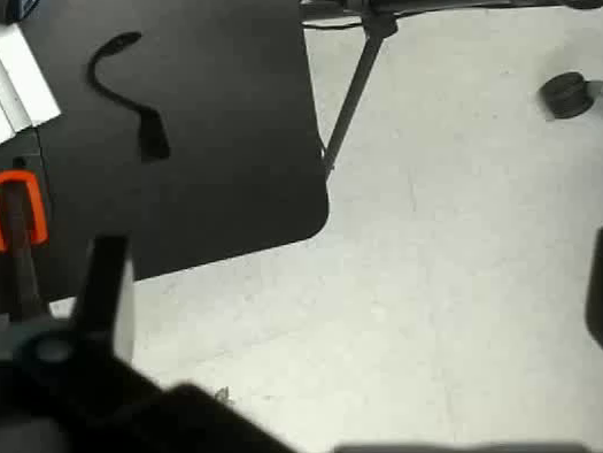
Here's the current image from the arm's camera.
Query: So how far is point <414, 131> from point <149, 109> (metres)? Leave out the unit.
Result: 0.90
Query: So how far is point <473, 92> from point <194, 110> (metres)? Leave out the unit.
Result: 0.94
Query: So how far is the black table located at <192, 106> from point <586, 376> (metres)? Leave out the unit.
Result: 1.21
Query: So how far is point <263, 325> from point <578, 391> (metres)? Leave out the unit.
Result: 0.57
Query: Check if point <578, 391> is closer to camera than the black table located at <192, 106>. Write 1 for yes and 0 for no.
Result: 0
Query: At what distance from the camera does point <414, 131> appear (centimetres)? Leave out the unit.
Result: 129
